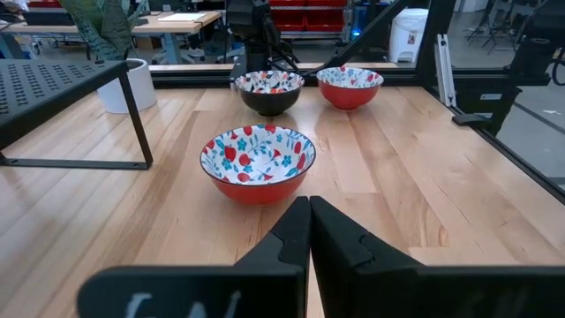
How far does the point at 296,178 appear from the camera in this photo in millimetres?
274

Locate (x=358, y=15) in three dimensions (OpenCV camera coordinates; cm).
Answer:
(89.6, -177.0, 343.7)

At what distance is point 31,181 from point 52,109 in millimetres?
202

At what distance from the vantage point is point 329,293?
0.252 feet

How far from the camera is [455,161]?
39.0 centimetres

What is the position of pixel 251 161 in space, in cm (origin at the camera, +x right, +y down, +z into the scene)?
(-4.2, -0.1, 35.7)

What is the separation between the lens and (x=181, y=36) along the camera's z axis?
7.194ft

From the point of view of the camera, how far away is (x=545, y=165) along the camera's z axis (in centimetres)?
180.3

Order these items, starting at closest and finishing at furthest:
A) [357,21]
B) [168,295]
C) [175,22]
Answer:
[168,295]
[175,22]
[357,21]

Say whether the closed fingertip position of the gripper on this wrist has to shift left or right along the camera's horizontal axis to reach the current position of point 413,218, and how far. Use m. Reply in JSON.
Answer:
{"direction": "right", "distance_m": 0.126}

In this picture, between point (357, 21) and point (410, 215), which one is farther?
point (357, 21)

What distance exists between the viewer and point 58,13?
166.2 centimetres

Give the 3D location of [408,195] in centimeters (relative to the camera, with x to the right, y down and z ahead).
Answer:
(14.4, 3.9, 33.3)

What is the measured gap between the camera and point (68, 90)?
0.24 metres

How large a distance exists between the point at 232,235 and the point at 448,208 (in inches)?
9.26

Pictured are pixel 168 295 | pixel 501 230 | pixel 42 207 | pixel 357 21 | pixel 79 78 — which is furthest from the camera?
pixel 357 21

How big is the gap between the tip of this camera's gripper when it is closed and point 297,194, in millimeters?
224

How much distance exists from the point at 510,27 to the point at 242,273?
4.69 metres

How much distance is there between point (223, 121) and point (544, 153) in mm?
2350

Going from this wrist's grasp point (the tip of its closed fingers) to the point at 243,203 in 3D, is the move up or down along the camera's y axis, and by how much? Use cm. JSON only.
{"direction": "down", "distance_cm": 2.3}

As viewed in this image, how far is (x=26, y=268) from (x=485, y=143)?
0.58m

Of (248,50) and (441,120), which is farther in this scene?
(248,50)

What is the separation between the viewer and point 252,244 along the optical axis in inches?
10.79

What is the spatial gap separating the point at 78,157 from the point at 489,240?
0.51 meters

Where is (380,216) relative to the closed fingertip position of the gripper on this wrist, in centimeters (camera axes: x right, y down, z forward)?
(9.2, 3.9, 19.4)

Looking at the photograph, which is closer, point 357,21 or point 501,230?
point 501,230

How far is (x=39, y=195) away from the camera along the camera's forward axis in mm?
332
